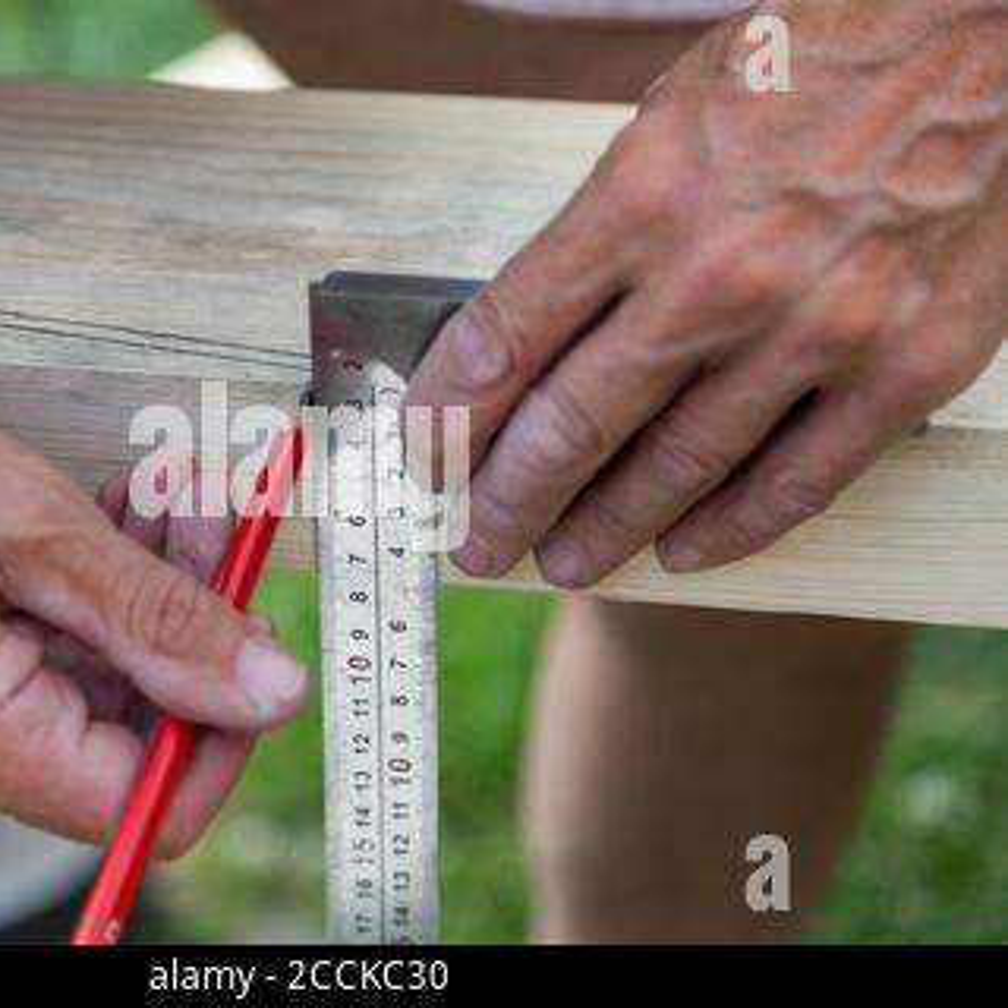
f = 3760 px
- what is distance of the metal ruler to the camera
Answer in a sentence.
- Measured from the camera, the metal ruler is 103.6 cm away.
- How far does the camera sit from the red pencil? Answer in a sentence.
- Relative to the camera, the red pencil sits at a depth of 100.8 cm.
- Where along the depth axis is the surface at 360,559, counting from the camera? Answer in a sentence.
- Measured from the camera, the surface at 360,559 is 103.3 cm away.
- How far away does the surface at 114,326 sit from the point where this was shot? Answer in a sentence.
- The surface at 114,326 has a depth from the camera of 107.1 cm.
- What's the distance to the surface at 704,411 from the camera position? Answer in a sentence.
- The estimated depth of the surface at 704,411 from the camera is 99.9 cm.
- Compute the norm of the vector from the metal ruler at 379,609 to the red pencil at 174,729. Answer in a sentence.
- Measured in 3D, the distance from the metal ruler at 379,609 to the red pencil at 174,729 is 6.9 cm.
